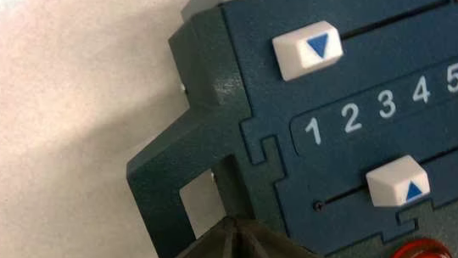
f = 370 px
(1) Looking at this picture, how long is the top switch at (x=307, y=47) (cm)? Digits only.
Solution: 2
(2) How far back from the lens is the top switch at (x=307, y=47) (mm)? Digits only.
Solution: 111
